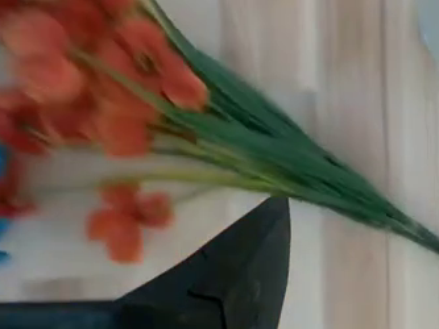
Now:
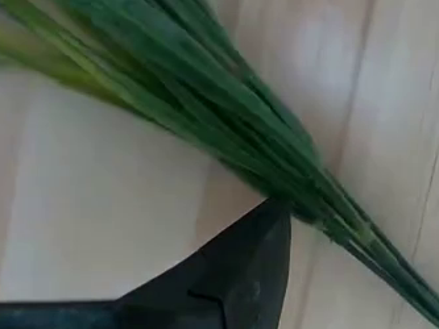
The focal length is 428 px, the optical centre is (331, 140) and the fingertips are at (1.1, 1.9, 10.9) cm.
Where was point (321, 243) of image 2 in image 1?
[389, 237]
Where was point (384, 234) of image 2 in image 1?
[422, 225]
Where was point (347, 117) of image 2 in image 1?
[387, 161]
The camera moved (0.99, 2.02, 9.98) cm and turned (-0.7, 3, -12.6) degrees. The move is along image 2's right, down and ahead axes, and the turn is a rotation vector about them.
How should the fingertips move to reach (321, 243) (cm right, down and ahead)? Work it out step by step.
In image 1: (389, 237)
Lens distortion: small, but the parallax is too slight for a reliable depth
Estimated depth ≈ 12.8 cm
Right of the camera = (x - centre x) * depth / focal length = (321 - 331) * 12.8 / 428 = -0.3 cm
Down from the camera = (y - centre y) * depth / focal length = (243 - 140) * 12.8 / 428 = 3.1 cm
From the fingertips = (right, down, depth) - fingertips = (-0.3, 3.1, 12.8) - (1.1, 1.9, 10.9) = (-1.4, 1.2, 1.9) cm
If I closed now, would that point be between the fingertips? no
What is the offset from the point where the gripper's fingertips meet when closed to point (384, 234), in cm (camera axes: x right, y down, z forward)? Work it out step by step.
In image 1: (422, 225)
Lens distortion: small
Corrected for the turn = (422, 225) rotated by (0.7, -3, 12.6) degrees = (379, 234)
Parallax in x = 379 - 384 = -5 px, too small to triangulate
Estimated depth ≈ 13.3 cm
Right of the camera = (x - centre x) * depth / focal length = (384 - 331) * 13.3 / 428 = 1.6 cm
Down from the camera = (y - centre y) * depth / focal length = (234 - 140) * 13.3 / 428 = 2.9 cm
From the fingertips = (right, down, depth) - fingertips = (1.6, 2.9, 13.3) - (1.1, 1.9, 10.9) = (0.5, 1.0, 2.4) cm
If I closed now, would that point be between the fingertips? no
